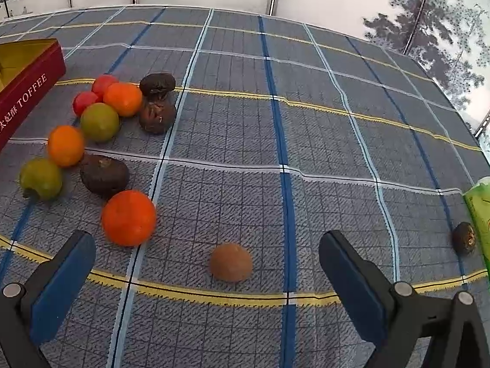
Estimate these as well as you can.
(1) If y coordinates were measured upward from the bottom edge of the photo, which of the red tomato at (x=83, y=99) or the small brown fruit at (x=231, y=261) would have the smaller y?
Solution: The small brown fruit.
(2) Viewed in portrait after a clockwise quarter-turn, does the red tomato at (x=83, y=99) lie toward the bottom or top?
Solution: Top.
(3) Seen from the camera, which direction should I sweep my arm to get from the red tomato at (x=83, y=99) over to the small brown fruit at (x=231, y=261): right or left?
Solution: Right.
